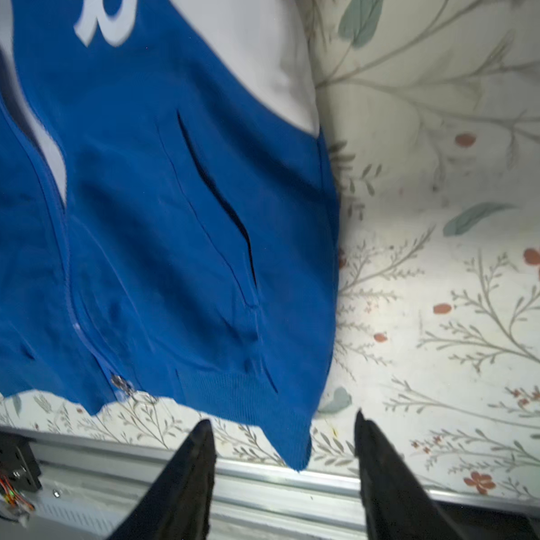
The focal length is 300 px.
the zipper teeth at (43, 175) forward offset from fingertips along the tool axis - 6.0 inches
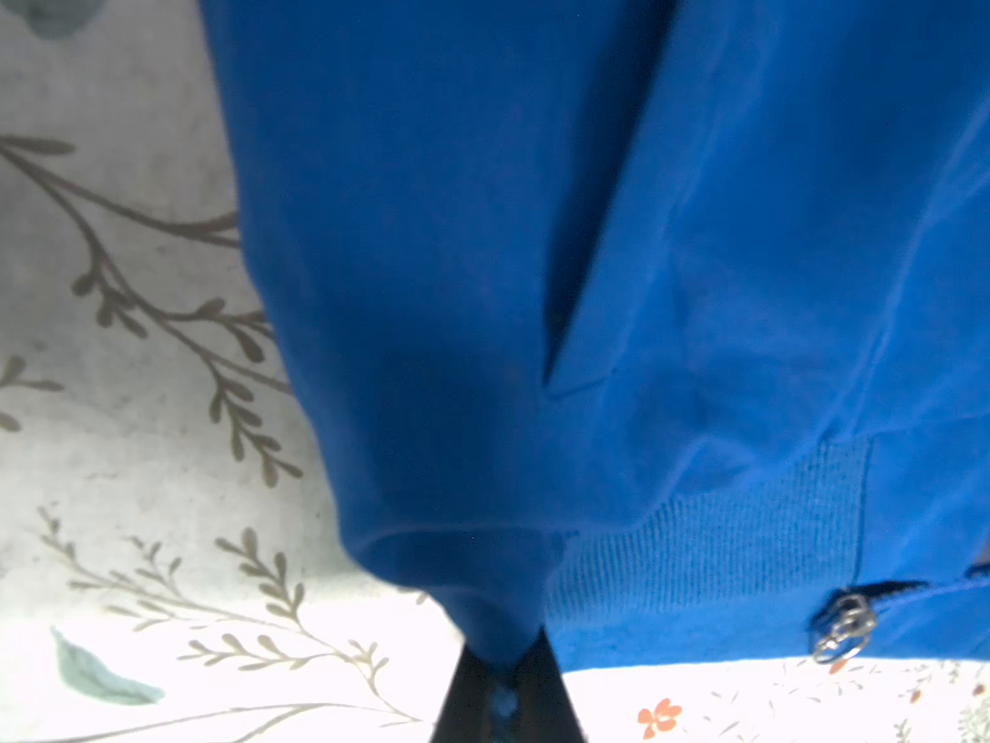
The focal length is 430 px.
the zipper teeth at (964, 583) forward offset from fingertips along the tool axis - 1.6 inches
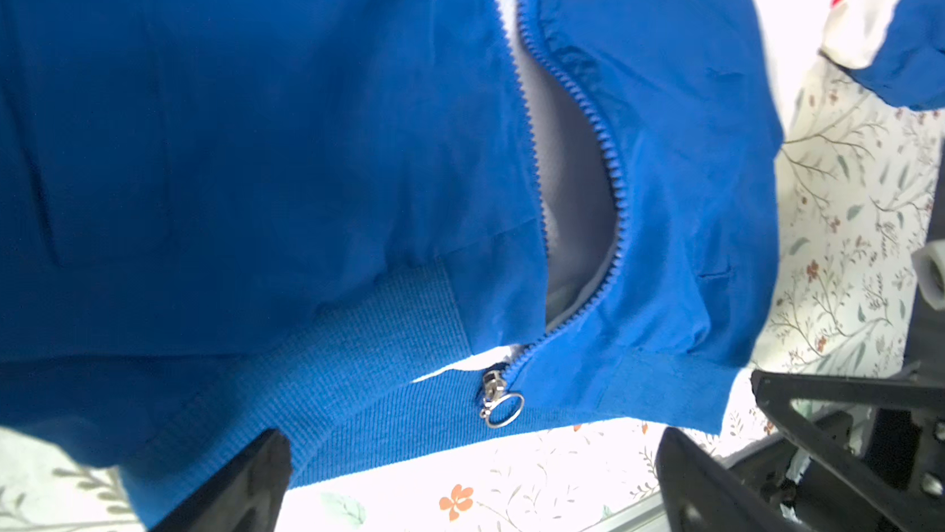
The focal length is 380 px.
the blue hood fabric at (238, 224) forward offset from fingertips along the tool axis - 1.4 inches
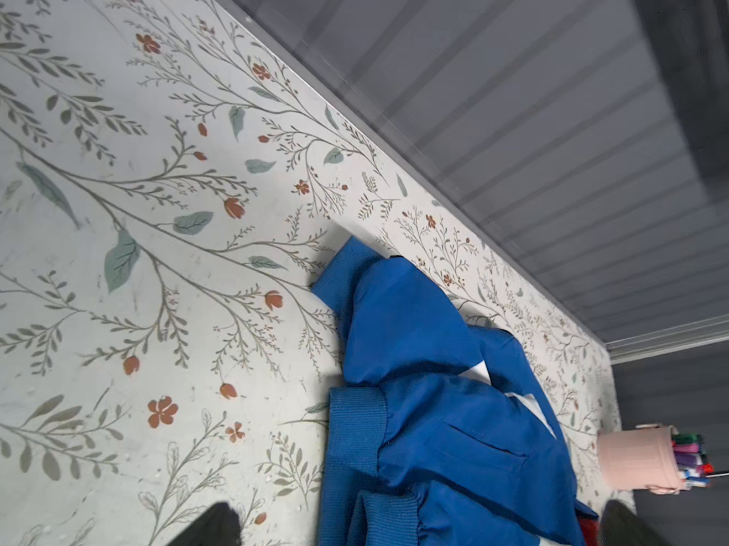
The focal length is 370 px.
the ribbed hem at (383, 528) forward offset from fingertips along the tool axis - 3.9 inches
